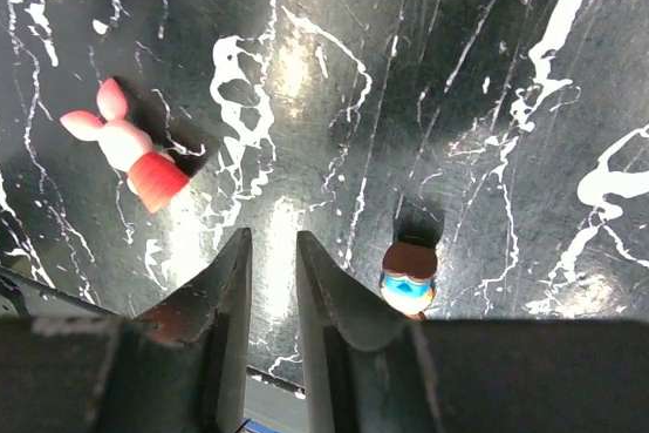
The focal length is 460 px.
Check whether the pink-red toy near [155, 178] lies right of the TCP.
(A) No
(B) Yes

A

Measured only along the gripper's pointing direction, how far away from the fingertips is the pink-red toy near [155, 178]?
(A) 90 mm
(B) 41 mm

B

